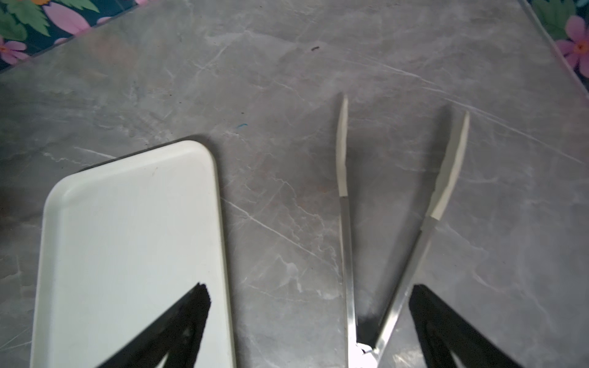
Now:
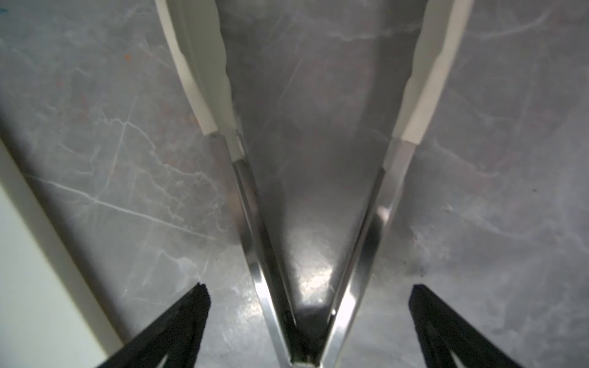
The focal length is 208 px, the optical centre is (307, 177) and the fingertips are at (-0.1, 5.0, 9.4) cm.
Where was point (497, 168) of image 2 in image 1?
[482, 245]
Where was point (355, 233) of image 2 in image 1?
[399, 268]
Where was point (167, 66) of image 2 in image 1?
[315, 162]
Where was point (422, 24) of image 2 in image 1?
[440, 168]
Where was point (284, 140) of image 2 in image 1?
[367, 207]
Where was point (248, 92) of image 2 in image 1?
[353, 180]
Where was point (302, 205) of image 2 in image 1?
[371, 245]
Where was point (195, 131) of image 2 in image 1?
[320, 193]
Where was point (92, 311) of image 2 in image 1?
[227, 285]
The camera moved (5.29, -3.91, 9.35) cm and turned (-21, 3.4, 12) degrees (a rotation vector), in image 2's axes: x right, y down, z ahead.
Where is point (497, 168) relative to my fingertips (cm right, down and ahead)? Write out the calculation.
In image 1: (482, 245)
Lens distortion: small
Corrected for the turn = (482, 245) rotated by (21, -3.4, -12) degrees = (461, 132)
Parallax in x = 461 - 497 = -36 px
Pixels from centre = 461 - 307 = 154 px
Depth = (focal length * move right - pixels from centre * move ahead) / parallax = (208 * 5.29 - 154 * 9.35) / (-36) = (1100.32 - 1439.9) / (-36) = -339.58 / (-36) = 9.4 cm
Right of the camera = (x - centre x) * depth / focal length = (497 - 307) * 9.4 / 208 = 8.6 cm
Down from the camera = (y - centre y) * depth / focal length = (168 - 177) * 9.4 / 208 = -0.4 cm
Offset = (right, down, depth) - fingertips = (8.6, -0.4, 9.4) - (-0.1, 5.0, 9.4) = (8.7, -5.4, 0.0) cm
Would the fingertips close on that exact spot? no
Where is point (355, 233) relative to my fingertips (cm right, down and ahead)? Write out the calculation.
In image 1: (399, 268)
Lens distortion: small
Corrected for the turn = (399, 268) rotated by (21, -3.4, -12) degrees = (387, 169)
Parallax in y = 169 - 233 = -64 px
Pixels from centre = 169 - 177 = -8 px
Depth = (focal length * move down - pixels from centre * move ahead) / parallax = (208 * (-3.91) - (-8) * 9.35) / (-64) = (-813.28 - (-74.8)) / (-64) = -738.48 / (-64) = 11.5 cm
Right of the camera: about 2.6 cm
Down from the camera: about 2.9 cm
Offset = (right, down, depth) - fingertips = (2.6, 2.9, 11.5) - (-0.1, 5.0, 9.4) = (2.7, -2.1, 2.1) cm
Would the fingertips close on that exact spot? no
